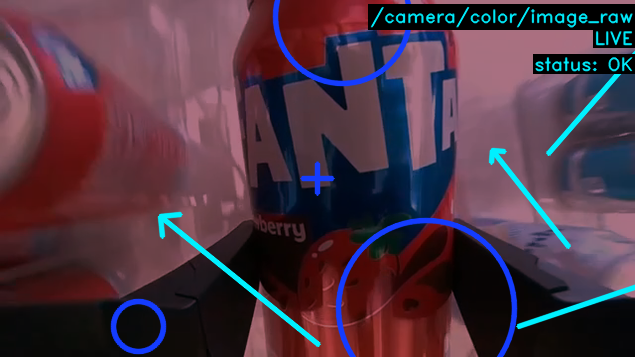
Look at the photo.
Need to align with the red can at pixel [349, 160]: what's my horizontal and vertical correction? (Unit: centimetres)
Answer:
left 0.5 centimeters, then up 3.4 centimeters
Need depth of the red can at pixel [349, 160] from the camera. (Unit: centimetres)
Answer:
~7.4 centimeters
